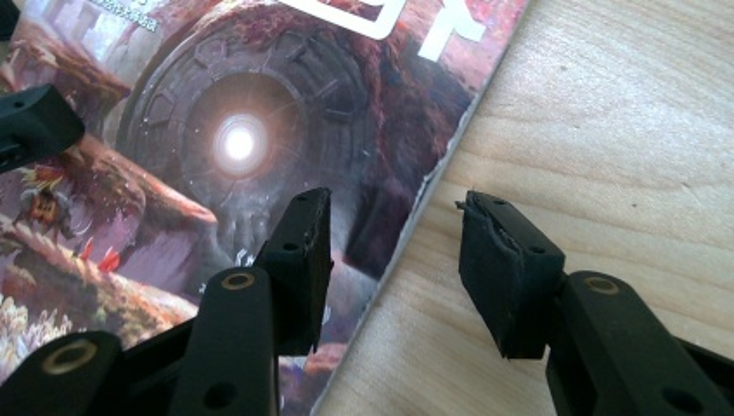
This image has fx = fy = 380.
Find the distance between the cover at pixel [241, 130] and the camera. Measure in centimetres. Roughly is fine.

around 13 cm

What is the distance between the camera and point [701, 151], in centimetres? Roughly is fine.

around 10 cm

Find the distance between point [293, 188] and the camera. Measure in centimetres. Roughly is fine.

around 12 cm

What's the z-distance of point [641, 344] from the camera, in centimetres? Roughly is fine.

around 5 cm

